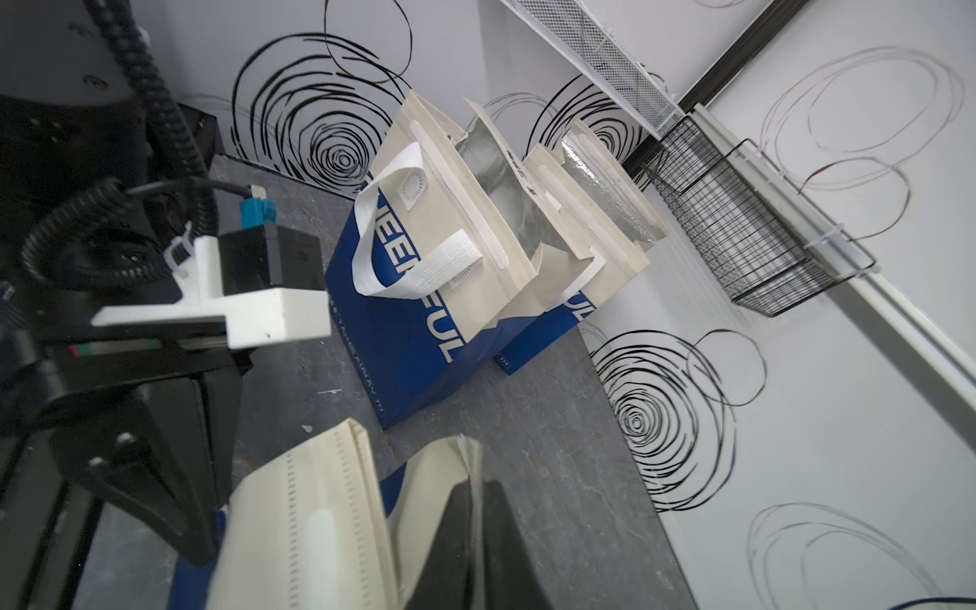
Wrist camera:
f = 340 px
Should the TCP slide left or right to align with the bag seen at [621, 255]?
Right
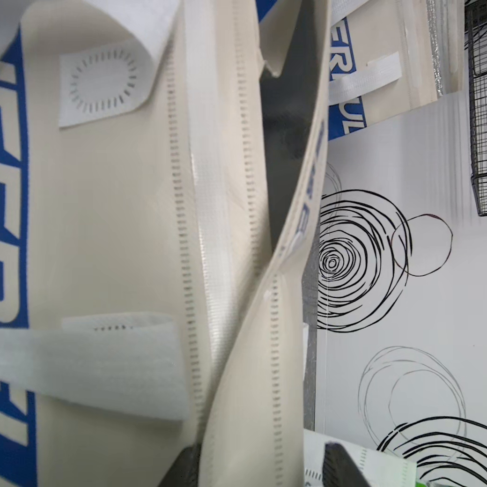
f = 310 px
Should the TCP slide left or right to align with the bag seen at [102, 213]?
Left
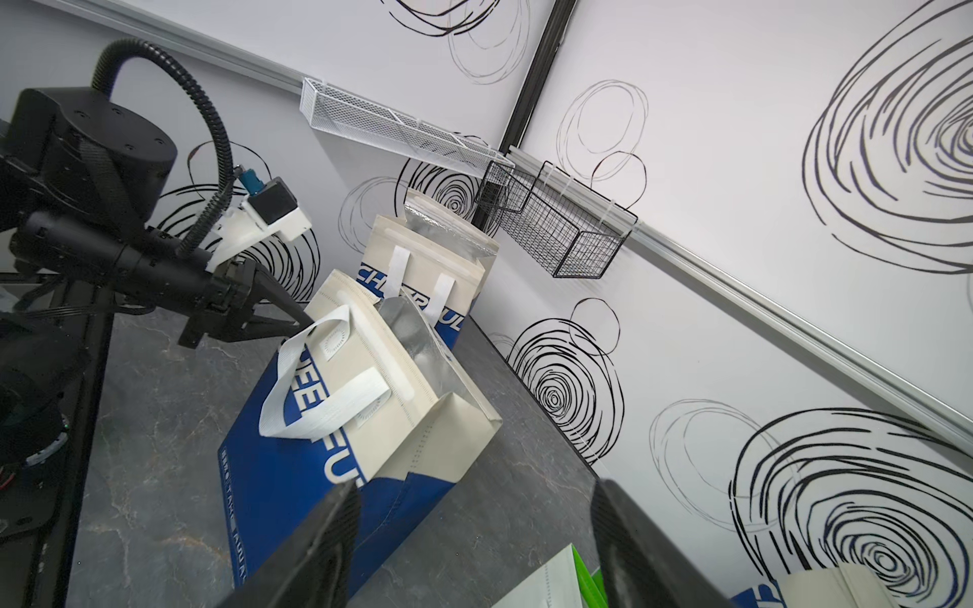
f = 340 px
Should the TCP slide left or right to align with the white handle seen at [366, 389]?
Left
